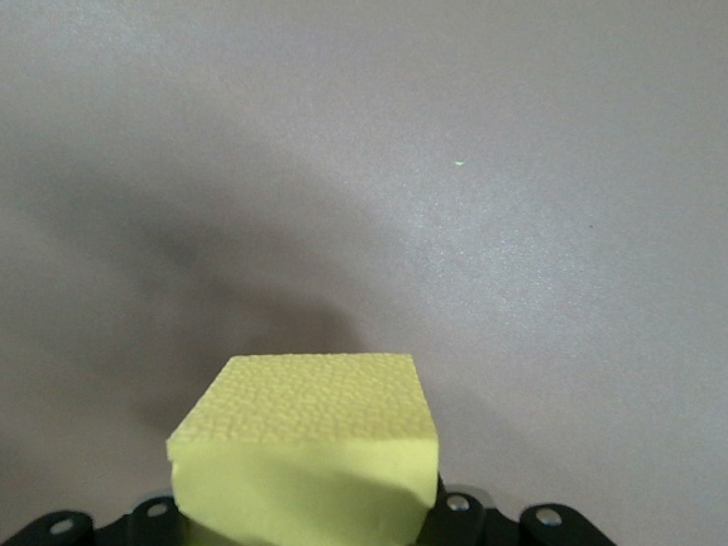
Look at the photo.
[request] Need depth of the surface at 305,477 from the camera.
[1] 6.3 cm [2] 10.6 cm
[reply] 2
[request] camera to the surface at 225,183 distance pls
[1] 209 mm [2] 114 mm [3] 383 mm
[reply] 1
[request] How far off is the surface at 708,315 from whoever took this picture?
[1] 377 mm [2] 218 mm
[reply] 2
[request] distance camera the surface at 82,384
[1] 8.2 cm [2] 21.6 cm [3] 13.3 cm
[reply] 2
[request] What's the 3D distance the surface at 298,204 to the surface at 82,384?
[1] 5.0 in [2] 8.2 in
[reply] 1
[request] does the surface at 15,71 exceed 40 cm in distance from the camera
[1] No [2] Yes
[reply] 1
